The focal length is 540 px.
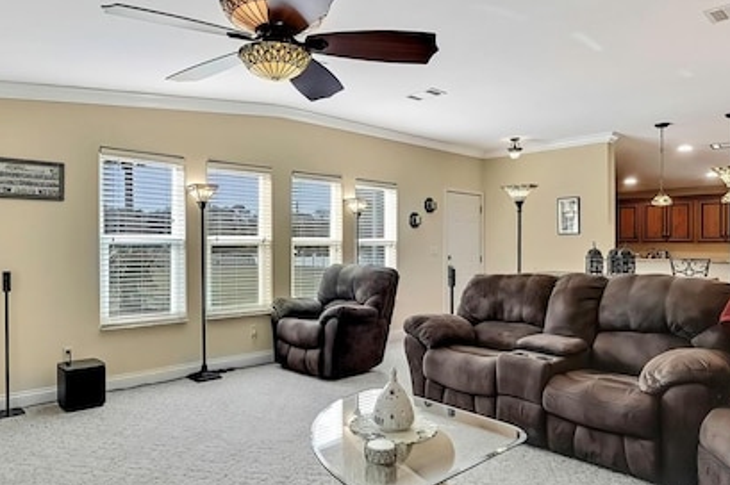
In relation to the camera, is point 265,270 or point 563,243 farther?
point 563,243

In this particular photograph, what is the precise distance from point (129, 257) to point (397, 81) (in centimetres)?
292

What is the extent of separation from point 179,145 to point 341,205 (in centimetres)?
211

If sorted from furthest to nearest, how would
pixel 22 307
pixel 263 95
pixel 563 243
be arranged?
1. pixel 563 243
2. pixel 263 95
3. pixel 22 307

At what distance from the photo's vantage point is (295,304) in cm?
571

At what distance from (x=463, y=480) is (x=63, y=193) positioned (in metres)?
3.92

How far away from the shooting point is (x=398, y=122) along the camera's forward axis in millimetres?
6584

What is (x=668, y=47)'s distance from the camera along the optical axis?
4.13 m

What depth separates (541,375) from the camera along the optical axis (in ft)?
11.2

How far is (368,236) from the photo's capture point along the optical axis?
701 cm

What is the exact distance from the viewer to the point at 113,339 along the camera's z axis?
4.72 m

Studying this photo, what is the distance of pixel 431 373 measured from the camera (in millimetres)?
4031

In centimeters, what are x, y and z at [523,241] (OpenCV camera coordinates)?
(234, 1, 825)

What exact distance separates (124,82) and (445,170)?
4.73 metres

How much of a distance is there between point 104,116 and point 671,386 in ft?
15.6

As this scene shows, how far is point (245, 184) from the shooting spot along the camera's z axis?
5.74 m

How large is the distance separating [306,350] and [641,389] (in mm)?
3084

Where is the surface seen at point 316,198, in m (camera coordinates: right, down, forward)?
(-0.58, -0.51, 6.39)

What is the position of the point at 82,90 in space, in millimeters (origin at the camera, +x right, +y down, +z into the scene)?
(-2450, -1316, 4602)

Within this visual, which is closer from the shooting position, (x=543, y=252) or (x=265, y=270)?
(x=265, y=270)

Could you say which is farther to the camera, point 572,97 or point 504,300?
point 572,97

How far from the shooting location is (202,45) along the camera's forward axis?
12.3 feet

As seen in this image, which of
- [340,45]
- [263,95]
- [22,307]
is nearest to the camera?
[340,45]
